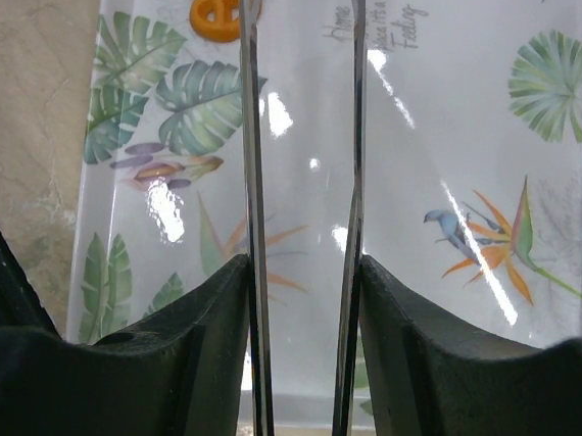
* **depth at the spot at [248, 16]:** 24 cm
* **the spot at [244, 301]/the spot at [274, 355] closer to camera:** the spot at [244, 301]
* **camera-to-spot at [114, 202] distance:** 23 cm
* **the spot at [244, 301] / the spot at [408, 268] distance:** 13 cm
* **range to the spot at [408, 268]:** 23 cm
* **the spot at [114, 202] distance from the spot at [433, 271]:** 19 cm
